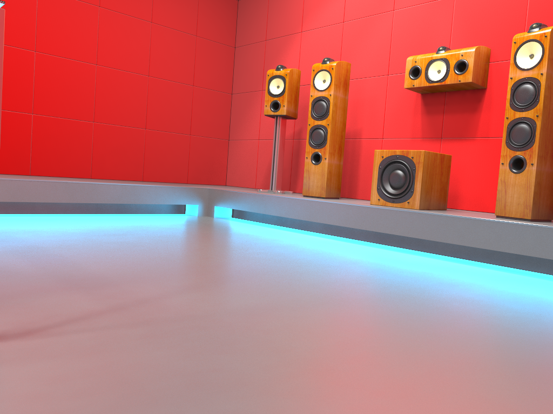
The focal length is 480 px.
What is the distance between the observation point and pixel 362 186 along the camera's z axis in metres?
3.94

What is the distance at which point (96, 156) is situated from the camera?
14.0 feet

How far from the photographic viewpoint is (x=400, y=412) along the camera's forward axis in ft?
2.68

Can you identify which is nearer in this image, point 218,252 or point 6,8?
point 218,252

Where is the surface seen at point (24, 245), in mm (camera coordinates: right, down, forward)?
(-1129, 171, 2145)

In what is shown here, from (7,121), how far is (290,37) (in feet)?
8.44

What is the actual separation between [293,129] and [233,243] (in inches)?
84.2

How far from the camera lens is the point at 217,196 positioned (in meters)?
4.07

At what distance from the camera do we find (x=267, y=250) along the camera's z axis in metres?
2.49

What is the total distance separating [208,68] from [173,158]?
1027 mm

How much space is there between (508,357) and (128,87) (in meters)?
4.06

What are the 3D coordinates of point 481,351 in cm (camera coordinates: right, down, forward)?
(50, 35, 116)

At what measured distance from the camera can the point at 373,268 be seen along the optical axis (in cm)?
219

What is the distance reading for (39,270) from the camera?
5.46 feet

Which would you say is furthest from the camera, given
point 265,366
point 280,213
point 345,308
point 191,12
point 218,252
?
point 191,12

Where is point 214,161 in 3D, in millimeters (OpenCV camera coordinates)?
(-665, -491, 5149)

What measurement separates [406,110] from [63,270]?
2.79 metres

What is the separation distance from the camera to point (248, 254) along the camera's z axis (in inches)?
92.1

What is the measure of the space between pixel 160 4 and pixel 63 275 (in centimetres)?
365

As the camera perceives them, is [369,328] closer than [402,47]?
Yes

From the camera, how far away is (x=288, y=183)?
458cm

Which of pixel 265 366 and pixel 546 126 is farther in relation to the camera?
pixel 546 126

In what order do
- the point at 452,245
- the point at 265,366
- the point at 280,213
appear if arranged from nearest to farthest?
1. the point at 265,366
2. the point at 452,245
3. the point at 280,213
